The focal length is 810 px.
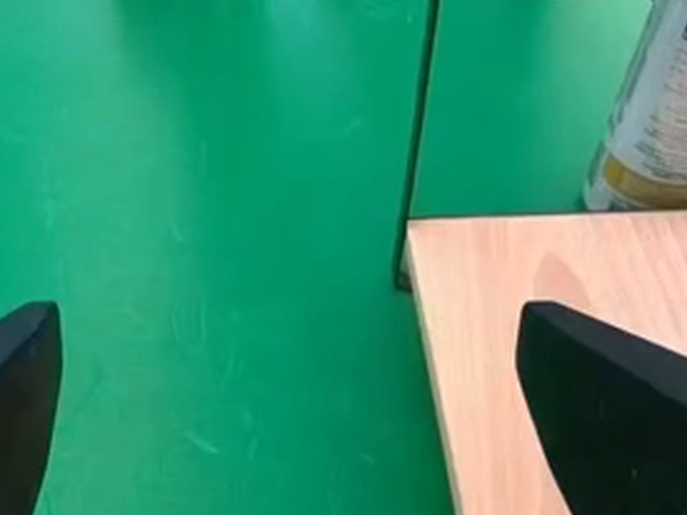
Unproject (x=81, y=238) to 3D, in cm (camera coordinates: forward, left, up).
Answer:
(42.4, 14.2, 1.0)

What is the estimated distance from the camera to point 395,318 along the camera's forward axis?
15.98 inches

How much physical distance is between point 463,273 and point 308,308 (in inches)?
3.18

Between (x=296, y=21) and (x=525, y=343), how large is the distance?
48.6 cm

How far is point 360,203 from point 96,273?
0.149 metres

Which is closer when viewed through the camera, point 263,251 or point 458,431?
point 458,431

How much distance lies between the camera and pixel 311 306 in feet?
1.336

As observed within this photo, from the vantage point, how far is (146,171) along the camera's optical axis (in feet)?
1.505

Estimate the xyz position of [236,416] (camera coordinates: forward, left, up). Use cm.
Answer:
(36.5, 4.9, -7.1)

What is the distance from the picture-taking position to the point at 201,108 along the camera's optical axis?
49.7 centimetres

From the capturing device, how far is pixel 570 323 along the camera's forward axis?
0.336 feet

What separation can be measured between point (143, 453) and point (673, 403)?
11.86 inches

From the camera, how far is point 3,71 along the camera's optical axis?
1.676ft

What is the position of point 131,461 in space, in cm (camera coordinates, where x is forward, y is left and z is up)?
(34.7, 9.2, -8.8)

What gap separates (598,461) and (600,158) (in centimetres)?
36.3

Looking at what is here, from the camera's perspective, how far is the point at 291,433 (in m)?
0.363

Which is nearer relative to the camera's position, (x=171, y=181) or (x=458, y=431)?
(x=458, y=431)

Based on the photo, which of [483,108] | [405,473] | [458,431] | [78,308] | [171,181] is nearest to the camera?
[458,431]

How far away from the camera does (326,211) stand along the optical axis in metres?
0.448

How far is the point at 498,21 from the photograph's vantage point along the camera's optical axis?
0.570 meters

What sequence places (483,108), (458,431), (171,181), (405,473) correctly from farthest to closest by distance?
(483,108) > (171,181) > (405,473) > (458,431)

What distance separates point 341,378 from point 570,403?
0.287 m

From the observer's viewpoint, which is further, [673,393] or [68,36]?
[68,36]
